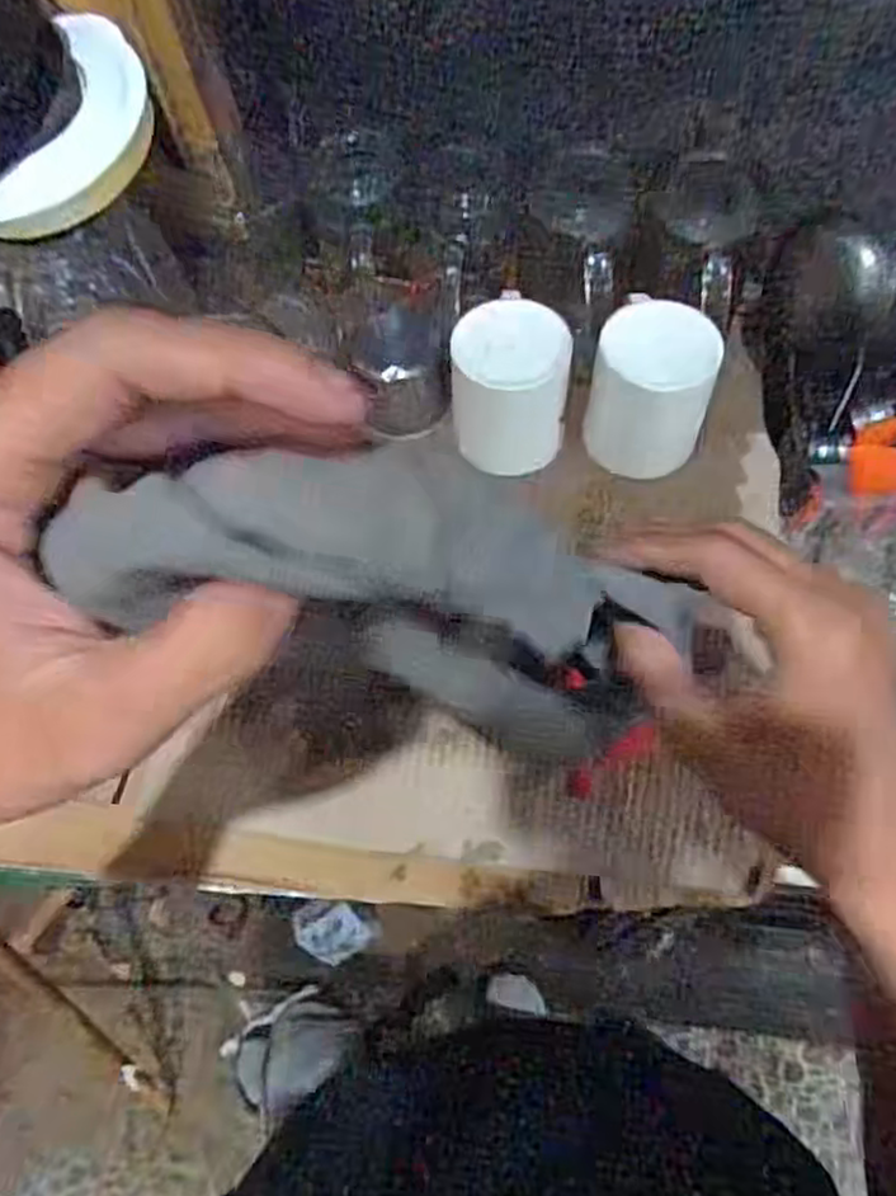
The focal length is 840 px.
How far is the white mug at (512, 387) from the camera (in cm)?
55.5
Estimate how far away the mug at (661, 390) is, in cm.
54.3
